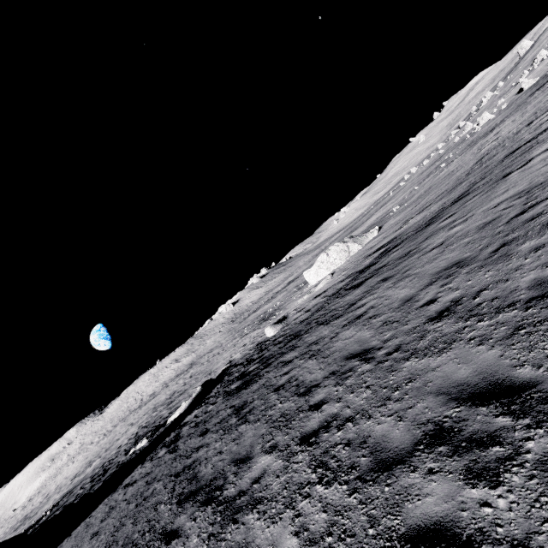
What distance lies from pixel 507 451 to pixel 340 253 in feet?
87.0

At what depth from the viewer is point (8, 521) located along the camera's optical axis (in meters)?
62.6

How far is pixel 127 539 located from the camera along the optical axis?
7164 millimetres

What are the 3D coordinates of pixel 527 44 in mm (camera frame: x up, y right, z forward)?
(59469, 65670, 70875)

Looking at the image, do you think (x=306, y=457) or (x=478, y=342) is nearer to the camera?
(x=478, y=342)

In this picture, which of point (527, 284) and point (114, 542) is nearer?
point (527, 284)

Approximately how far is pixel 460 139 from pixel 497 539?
6525cm

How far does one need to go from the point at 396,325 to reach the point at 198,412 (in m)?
12.9

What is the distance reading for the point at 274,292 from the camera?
68.6m

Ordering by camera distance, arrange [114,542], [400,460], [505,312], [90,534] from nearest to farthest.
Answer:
1. [400,460]
2. [505,312]
3. [114,542]
4. [90,534]

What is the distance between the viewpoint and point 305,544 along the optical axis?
3658 millimetres

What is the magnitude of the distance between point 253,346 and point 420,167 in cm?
6314

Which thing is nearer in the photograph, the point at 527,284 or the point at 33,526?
the point at 527,284

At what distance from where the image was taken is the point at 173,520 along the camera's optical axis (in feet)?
21.3

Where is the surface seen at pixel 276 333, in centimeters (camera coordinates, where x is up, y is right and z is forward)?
(-461, 23, 2122)

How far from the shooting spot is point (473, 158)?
77.1ft

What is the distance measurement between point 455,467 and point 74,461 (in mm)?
83315

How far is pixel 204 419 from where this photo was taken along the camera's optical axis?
13188 mm

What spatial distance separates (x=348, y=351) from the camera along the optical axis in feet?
27.7

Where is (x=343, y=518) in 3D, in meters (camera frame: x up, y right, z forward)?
(-3.21, 0.92, 3.60)

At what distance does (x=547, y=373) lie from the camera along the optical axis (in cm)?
342

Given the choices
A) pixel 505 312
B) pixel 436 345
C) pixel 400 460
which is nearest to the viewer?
pixel 400 460

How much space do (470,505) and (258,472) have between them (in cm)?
440
